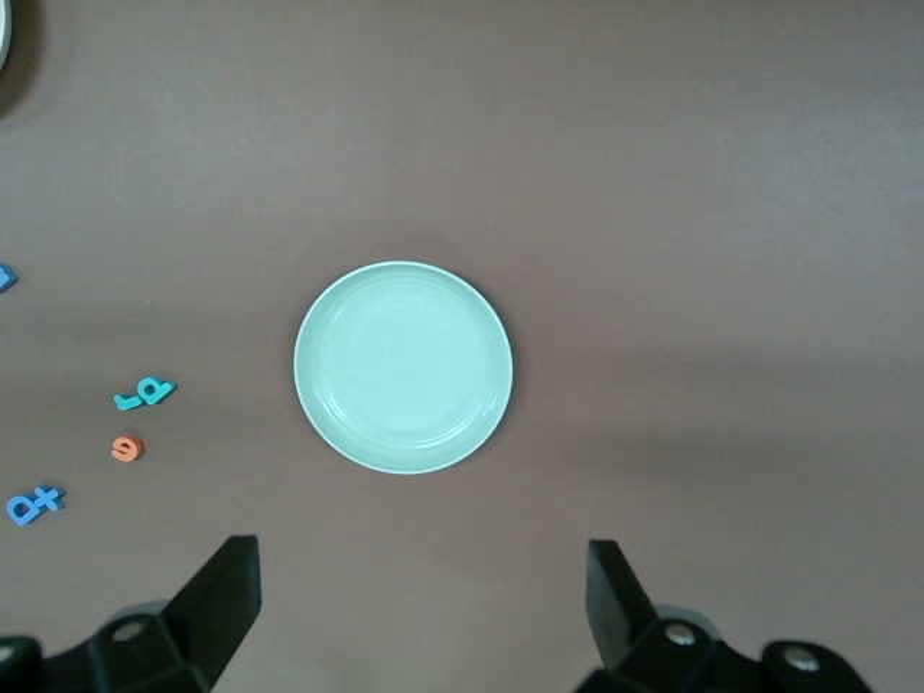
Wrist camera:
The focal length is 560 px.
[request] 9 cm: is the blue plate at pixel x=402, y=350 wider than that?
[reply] Yes.
